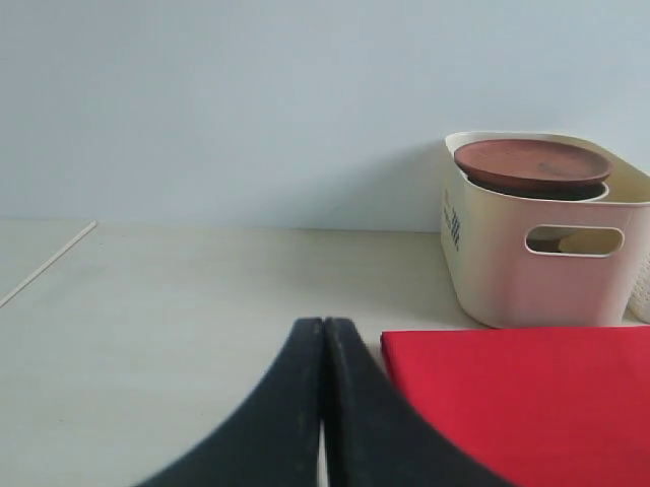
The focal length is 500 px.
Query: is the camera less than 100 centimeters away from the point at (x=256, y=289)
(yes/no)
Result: Yes.
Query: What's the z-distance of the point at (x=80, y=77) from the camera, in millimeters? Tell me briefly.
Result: The point at (x=80, y=77) has a depth from the camera of 586 millimeters.
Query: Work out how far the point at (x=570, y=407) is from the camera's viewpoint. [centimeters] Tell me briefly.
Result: From the lens, the point at (x=570, y=407) is about 37.9 centimeters away.
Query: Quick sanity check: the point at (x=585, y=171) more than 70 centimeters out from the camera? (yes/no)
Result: No.
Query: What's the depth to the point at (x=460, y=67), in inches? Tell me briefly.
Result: In camera coordinates, the point at (x=460, y=67) has a depth of 22.0 inches.
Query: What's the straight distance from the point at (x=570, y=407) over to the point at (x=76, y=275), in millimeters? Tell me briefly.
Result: Between the point at (x=570, y=407) and the point at (x=76, y=275), the distance is 502 millimeters.
